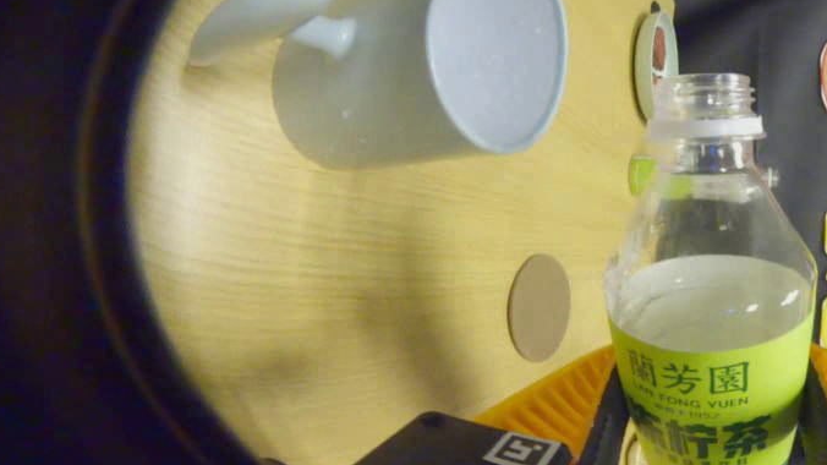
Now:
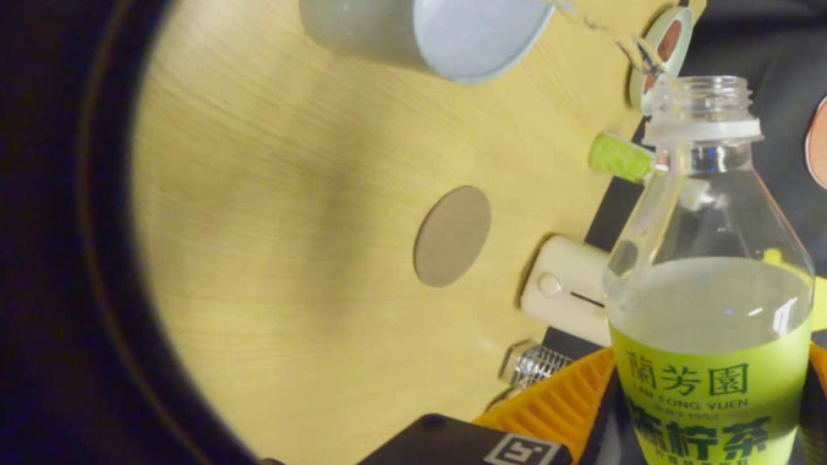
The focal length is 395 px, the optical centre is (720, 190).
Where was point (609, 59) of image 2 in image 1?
[613, 84]
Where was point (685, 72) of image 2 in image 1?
[683, 72]
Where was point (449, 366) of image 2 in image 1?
hidden
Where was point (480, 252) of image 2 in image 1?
[575, 309]
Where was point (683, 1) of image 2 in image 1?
[654, 7]
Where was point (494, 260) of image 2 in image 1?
[591, 311]
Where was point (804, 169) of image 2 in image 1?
out of view
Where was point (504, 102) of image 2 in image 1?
[537, 158]
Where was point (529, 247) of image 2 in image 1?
hidden
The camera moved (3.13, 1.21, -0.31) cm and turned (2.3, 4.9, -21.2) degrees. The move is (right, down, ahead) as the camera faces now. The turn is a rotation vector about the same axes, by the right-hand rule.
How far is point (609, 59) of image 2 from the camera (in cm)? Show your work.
In image 1: (613, 84)
Lens distortion: too large to triangulate
Estimated depth: about 53.0 cm
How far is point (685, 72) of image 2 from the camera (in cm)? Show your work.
In image 1: (683, 72)
Lens distortion: too large to triangulate
Estimated depth: about 79.6 cm
